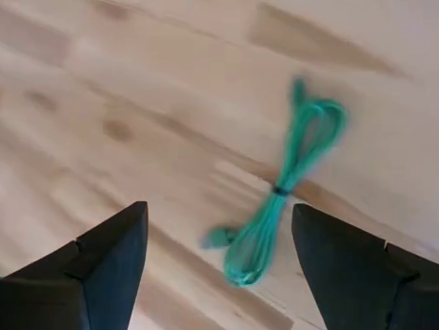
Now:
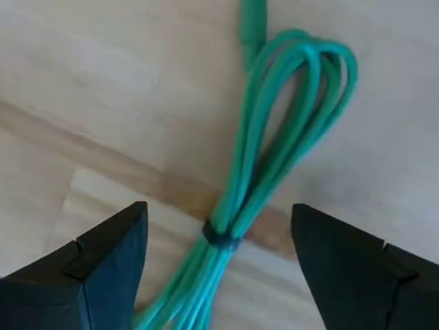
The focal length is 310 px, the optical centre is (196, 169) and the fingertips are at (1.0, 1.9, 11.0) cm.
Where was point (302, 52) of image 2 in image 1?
[312, 108]
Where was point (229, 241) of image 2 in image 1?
[283, 191]
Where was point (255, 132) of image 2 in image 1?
[292, 146]
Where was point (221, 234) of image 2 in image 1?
[278, 189]
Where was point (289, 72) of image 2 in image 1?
[307, 118]
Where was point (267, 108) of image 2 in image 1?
[302, 132]
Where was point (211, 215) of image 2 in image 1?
[275, 181]
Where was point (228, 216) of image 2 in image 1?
[282, 180]
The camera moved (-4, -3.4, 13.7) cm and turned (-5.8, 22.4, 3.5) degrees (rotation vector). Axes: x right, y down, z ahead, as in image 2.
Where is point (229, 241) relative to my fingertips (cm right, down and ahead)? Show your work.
In image 1: (283, 191)
Lens distortion: small
Corrected for the turn = (283, 191) rotated by (5.8, -22.4, -3.5) degrees = (160, 157)
Parallax in y = 157 - 241 = -84 px
Pixels from centre = 157 - 169 = -12 px
Depth = (focal length × move down - pixels from centre × move ahead) / parallax = (310 × (-3.4) - (-12) × 13.7) / (-84) = (-1054 - (-164.4)) / (-84) = -889.6 / (-84) = 10.6 cm
Right of the camera = (x - centre x) × depth / focal length = (229 - 196) × 10.6 / 310 = 1.1 cm
Down from the camera = (y - centre y) × depth / focal length = (241 - 169) × 10.6 / 310 = 2.5 cm
From the fingertips = (right, down, depth) - fingertips = (1.1, 2.5, 10.6) - (1.0, 1.9, 11.0) = (0.1, 0.6, -0.4) cm
Between the fingers? yes
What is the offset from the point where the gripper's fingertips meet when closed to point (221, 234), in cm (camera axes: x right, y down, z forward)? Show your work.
In image 1: (278, 189)
Lens distortion: small
Corrected for the turn = (278, 189) rotated by (5.8, -22.4, -3.5) degrees = (155, 156)
Parallax in y = 156 - 234 = -78 px
Pixels from centre = 156 - 169 = -13 px
Depth = (focal length × move down - pixels from centre × move ahead) / parallax = (310 × (-3.4) - (-13) × 13.7) / (-78) = (-1054 - (-178.1)) / (-78) = -875.9 / (-78) = 11.2 cm
Right of the camera = (x - centre x) × depth / focal length = (221 - 196) × 11.2 / 310 = 0.9 cm
Down from the camera = (y - centre y) × depth / focal length = (234 - 169) × 11.2 / 310 = 2.3 cm
From the fingertips = (right, down, depth) - fingertips = (0.9, 2.3, 11.2) - (1.0, 1.9, 11.0) = (-0.1, 0.4, 0.2) cm
Between the fingers? yes
